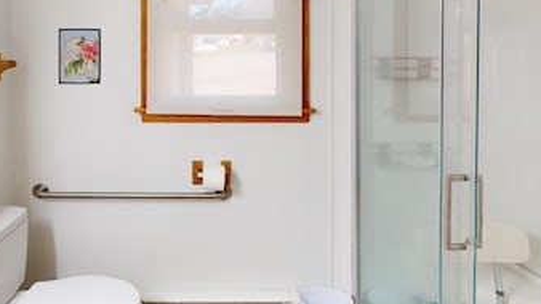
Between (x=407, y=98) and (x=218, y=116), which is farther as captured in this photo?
(x=218, y=116)

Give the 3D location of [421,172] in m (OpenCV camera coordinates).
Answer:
(0.51, 0.06, 1.80)

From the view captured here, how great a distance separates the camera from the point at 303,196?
2.58m

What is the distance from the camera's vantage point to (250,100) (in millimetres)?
2469

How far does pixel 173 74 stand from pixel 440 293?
1.48 metres

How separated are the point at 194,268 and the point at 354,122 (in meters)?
1.07

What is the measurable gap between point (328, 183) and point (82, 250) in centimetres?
127

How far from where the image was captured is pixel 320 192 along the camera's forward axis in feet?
8.48

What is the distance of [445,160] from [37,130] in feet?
6.15

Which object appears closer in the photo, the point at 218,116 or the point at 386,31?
the point at 386,31

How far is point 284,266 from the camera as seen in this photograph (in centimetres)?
261

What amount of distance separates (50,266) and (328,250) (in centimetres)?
139

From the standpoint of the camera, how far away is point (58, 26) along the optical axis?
7.81 feet

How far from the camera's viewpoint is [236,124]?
8.23ft

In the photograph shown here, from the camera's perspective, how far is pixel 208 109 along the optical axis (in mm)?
2444

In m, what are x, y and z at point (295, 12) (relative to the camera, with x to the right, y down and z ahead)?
(0.11, -0.68, 2.44)

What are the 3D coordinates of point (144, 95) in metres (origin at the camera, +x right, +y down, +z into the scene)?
(-0.62, -0.28, 2.43)

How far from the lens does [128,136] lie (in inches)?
97.4

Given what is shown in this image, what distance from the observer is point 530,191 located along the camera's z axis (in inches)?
84.5

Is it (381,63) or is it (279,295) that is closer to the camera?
(381,63)

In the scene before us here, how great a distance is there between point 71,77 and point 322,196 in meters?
1.37
